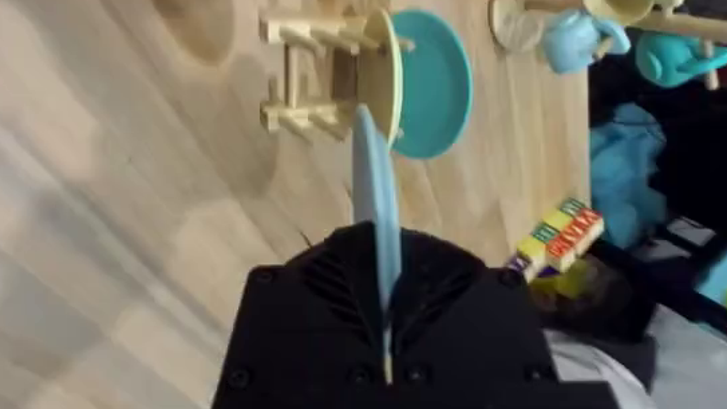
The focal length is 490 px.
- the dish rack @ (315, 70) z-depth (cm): 41.0
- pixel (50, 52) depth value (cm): 30.8
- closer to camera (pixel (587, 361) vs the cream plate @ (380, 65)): cream plate @ (380, 65)
